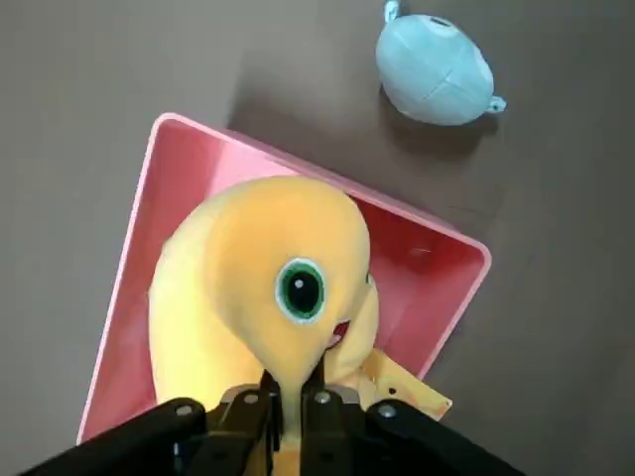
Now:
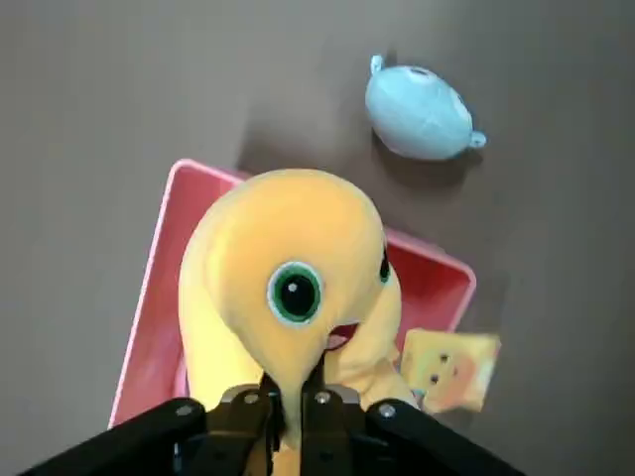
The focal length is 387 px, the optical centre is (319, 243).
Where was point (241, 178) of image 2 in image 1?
[232, 136]
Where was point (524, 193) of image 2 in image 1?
[541, 165]
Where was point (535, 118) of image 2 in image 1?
[561, 81]
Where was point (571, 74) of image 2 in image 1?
[607, 31]
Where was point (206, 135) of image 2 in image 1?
[195, 89]
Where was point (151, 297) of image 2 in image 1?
[136, 269]
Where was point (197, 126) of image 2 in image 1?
[185, 78]
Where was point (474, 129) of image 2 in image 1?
[494, 92]
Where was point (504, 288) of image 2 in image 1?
[512, 264]
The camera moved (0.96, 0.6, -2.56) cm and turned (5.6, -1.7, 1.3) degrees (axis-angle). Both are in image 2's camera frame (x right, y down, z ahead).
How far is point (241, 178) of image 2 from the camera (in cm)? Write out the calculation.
Same point in image 1: (232, 136)
Lens distortion: small
Without the rotation = (232, 136) rotated by (-5.6, 1.7, -1.3) degrees = (244, 178)
Disparity in x = 244 - 241 = 3 px, too small to triangulate
Depth ≈ 30.4 cm
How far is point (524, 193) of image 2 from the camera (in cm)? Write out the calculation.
Same point in image 1: (541, 165)
Lens distortion: small
Without the rotation = (541, 165) rotated by (-5.6, 1.7, -1.3) degrees = (552, 198)
Disparity in x = 552 - 524 = 28 px
Pixels from centre = 552 - 319 = 233 px
Depth = (focal length · move right - pixels from centre · move ahead) / disparity = (387 · 0.96 - 233 · (-2.56)) / 28 = (371.52 - (-596.48)) / 28 = 968 / 28 = 34.6 cm
